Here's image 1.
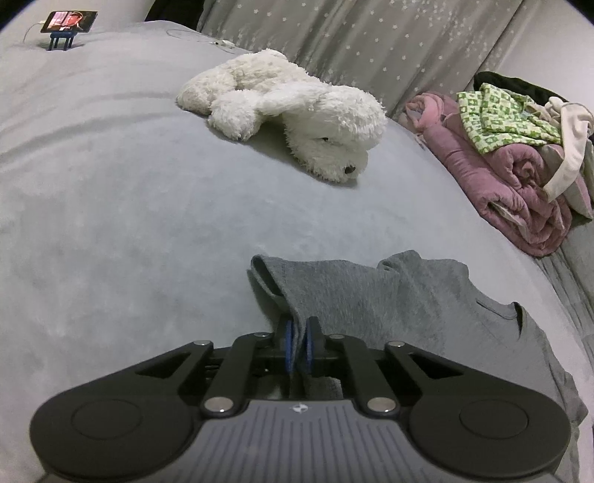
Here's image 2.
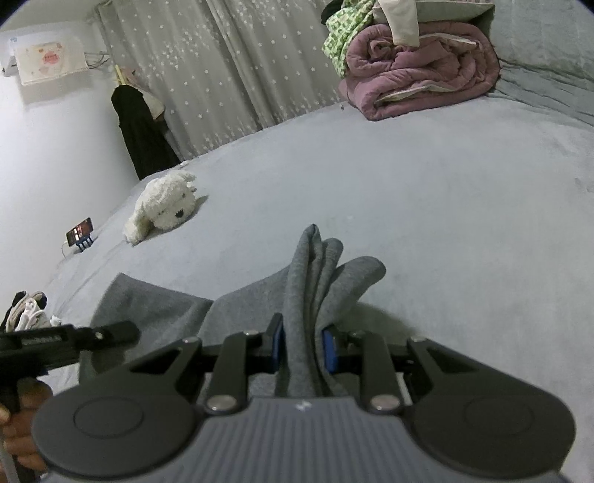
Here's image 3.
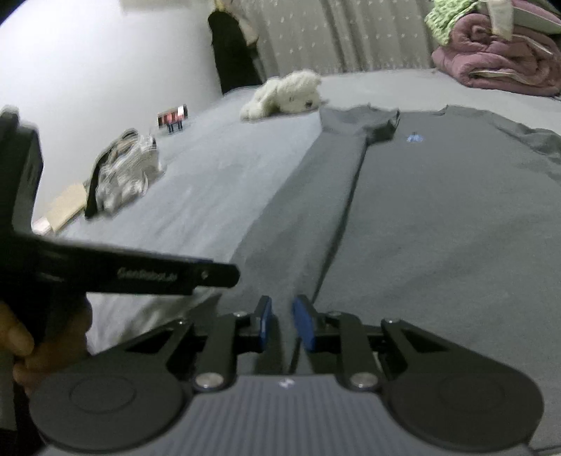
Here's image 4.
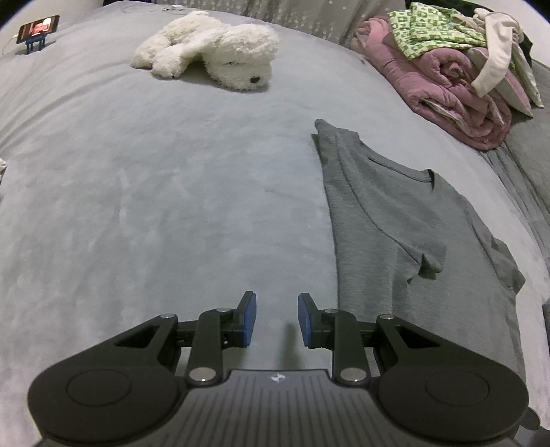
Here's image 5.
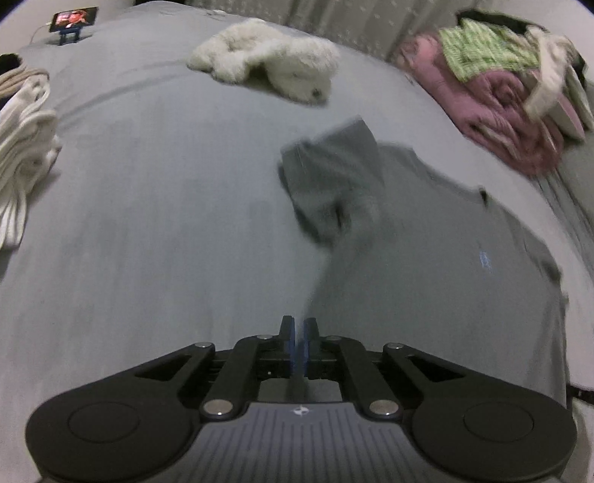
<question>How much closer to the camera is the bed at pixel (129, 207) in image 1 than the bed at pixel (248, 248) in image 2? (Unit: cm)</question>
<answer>22.4 cm.</answer>
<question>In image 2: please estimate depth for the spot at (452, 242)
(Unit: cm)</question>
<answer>24.2 cm.</answer>
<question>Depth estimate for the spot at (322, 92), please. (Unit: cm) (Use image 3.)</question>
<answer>85.6 cm.</answer>
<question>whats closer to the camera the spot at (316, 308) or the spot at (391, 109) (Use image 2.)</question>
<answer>The spot at (316, 308).</answer>
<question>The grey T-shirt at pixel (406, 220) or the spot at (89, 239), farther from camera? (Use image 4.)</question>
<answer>The grey T-shirt at pixel (406, 220).</answer>
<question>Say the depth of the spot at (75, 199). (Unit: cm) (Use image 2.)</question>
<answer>154.3 cm.</answer>
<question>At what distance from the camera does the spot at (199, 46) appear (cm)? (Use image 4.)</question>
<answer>30.5 cm.</answer>
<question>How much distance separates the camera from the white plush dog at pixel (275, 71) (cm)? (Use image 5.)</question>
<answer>41.4 cm.</answer>
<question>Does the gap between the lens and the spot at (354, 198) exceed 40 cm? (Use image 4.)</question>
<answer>No.</answer>
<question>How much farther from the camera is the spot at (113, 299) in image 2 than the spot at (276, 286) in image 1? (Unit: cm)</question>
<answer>3.8 cm.</answer>
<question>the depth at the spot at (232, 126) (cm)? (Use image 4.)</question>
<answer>30.6 cm.</answer>
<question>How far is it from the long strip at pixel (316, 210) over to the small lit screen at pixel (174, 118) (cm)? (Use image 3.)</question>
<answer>121.7 cm.</answer>
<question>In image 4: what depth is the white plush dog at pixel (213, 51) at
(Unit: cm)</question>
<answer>32.0 cm.</answer>
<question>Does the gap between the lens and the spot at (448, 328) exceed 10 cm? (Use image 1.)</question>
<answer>Yes.</answer>
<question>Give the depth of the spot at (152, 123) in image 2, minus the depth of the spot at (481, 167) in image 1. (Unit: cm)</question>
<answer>150.3 cm.</answer>
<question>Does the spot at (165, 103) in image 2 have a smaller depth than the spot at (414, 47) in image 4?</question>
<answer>No.</answer>
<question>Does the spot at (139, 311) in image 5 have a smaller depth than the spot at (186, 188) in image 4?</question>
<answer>Yes.</answer>
